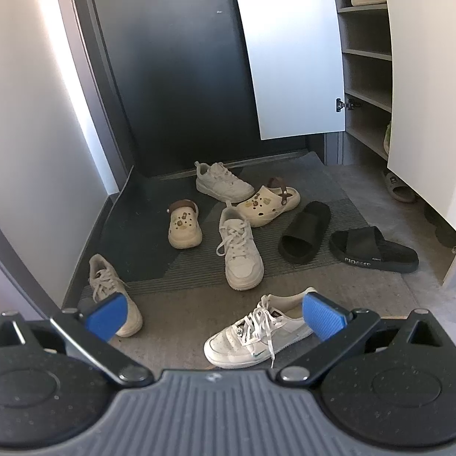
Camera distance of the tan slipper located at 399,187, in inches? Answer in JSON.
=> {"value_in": 36.1}
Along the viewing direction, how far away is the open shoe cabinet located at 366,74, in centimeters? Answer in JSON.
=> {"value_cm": 88.7}
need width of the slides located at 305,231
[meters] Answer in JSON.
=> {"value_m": 0.114}
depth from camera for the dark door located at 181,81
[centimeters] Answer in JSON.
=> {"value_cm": 110.4}
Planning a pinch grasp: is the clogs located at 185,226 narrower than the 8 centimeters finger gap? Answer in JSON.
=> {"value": false}
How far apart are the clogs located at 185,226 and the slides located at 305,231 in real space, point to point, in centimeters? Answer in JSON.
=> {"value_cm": 38.3}
